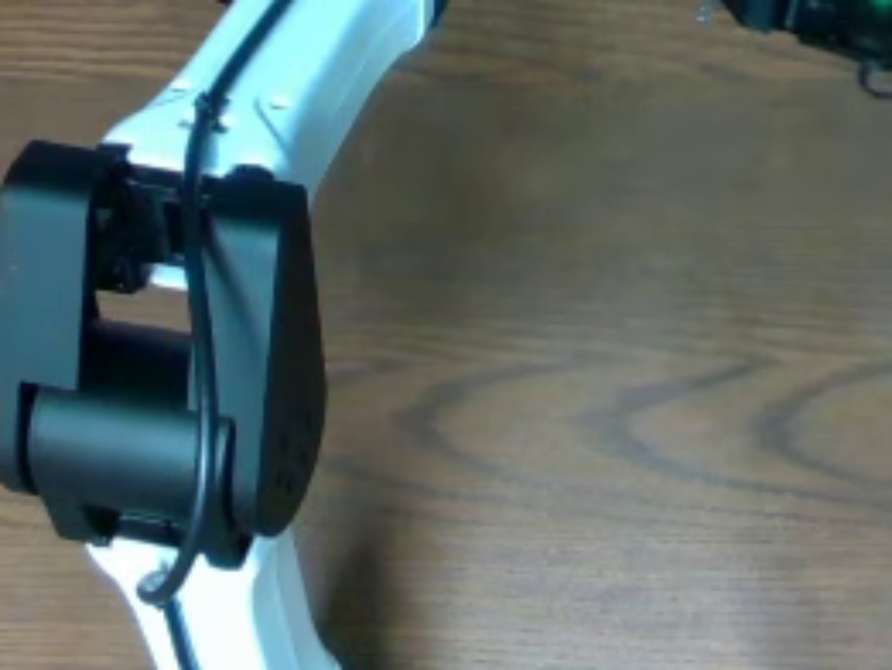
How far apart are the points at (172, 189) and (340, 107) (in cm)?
9.4
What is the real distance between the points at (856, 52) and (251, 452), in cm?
39.7
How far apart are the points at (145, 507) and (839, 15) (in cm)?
40.8
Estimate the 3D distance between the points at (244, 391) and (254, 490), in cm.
3.3
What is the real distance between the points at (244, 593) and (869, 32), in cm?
38.5
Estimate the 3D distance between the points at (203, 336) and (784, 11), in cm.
35.9
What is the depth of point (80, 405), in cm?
50.3
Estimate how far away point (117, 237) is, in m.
0.52
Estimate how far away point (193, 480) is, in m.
0.50
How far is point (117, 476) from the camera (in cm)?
50.3
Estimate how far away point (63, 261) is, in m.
0.49
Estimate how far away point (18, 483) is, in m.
0.51
